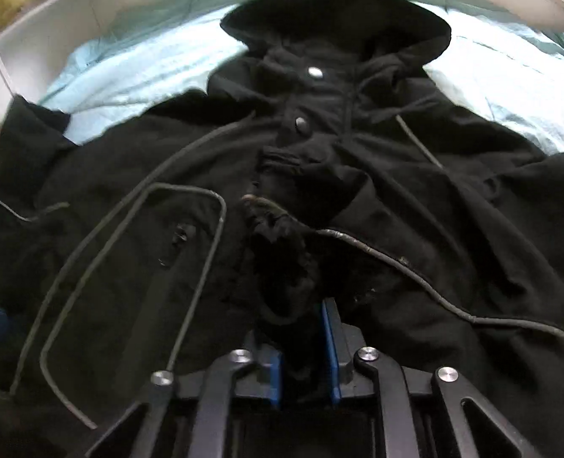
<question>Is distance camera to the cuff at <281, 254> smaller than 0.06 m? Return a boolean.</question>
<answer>False</answer>
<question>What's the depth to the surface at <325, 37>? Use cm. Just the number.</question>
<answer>23.6</answer>
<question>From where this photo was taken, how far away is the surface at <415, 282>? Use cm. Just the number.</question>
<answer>10.2</answer>
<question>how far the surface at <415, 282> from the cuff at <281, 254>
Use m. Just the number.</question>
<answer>0.062</answer>
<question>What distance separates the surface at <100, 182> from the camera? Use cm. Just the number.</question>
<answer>19.0</answer>
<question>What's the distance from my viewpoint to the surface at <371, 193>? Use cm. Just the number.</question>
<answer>11.5</answer>
